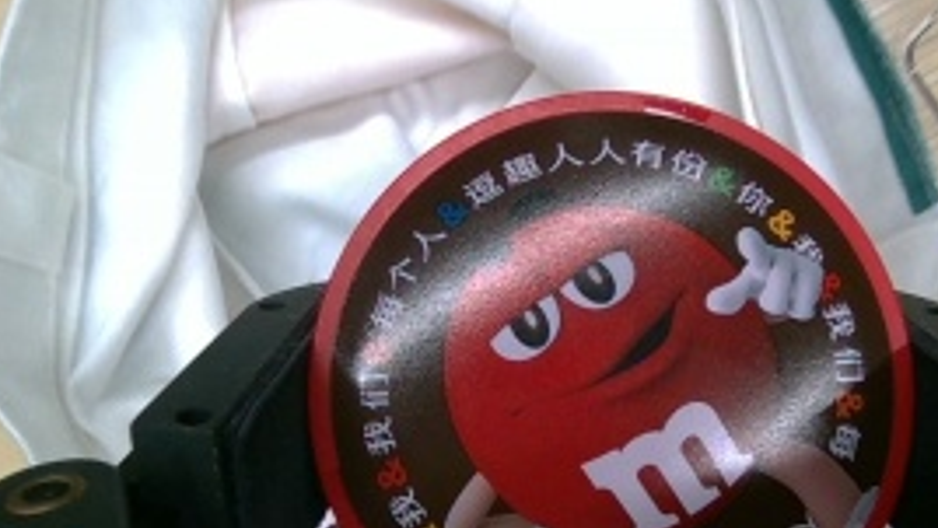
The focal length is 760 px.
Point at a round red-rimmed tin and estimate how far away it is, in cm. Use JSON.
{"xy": [610, 368], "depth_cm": 8.3}
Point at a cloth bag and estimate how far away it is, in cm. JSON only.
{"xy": [243, 57], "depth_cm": 24.0}
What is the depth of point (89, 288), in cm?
20.6
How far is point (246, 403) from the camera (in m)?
0.074
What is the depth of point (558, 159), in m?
0.084
